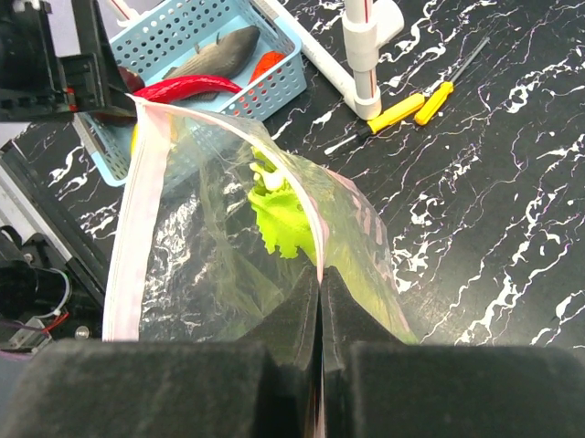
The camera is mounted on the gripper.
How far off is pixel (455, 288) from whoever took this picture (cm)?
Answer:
It's roughly 43.5 cm from the lens.
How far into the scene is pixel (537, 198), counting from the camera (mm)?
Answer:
441 mm, roughly.
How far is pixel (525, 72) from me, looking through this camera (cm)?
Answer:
Approximately 49.1 cm.
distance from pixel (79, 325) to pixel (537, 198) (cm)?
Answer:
That's roughly 59.8 cm.
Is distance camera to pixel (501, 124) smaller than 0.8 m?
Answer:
yes
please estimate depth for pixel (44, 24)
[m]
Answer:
It's about 0.360 m away.
